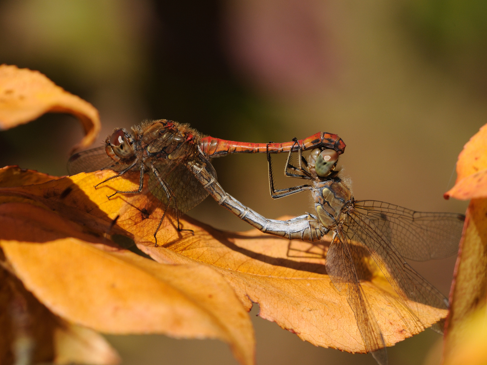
Estimate the actual length of the mating dragonfly pair seen at column 330, row 198. (Unit: mm) Number only.
Answer: 66
From where this photo was taken, how far away is the dragonfly seen at column 182, row 164, in mm? Number only.
Answer: 85
